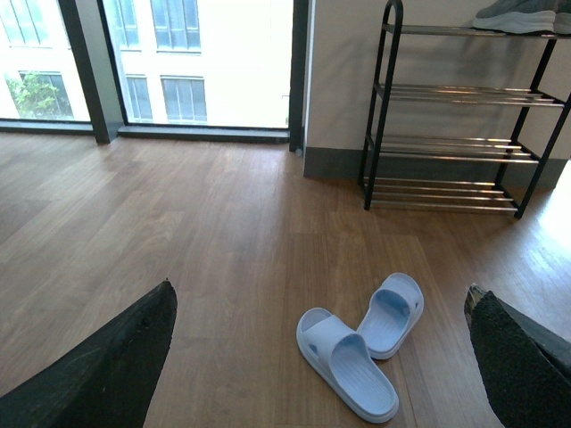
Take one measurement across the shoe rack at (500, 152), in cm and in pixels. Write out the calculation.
Real size ≈ 52.6 cm
Edges: (454, 209), (481, 30)
Size in pixels = √((481 − 454)² + (209 − 30)²) = 181 px
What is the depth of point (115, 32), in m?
1.60
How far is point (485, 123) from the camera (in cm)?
118.4
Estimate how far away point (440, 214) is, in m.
1.11
